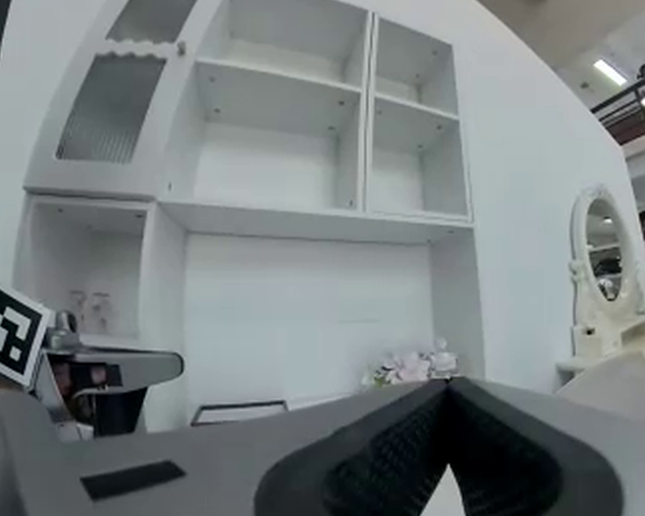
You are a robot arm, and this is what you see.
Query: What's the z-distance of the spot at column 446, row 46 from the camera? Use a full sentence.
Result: The camera sees the spot at column 446, row 46 at a depth of 0.790 m.
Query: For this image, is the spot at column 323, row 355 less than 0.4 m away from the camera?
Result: no
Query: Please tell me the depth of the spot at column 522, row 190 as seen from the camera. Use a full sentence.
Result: The photo places the spot at column 522, row 190 at a depth of 1.047 m.
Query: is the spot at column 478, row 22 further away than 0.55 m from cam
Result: yes
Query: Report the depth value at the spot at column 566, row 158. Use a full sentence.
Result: In camera coordinates, the spot at column 566, row 158 has a depth of 1.151 m.
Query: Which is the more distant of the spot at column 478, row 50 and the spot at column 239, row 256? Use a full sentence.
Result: Between the spot at column 478, row 50 and the spot at column 239, row 256, the object deeper in the scene is the spot at column 478, row 50.
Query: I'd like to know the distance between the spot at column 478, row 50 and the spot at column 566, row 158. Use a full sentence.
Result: The real-world distance between the spot at column 478, row 50 and the spot at column 566, row 158 is approximately 0.745 m.
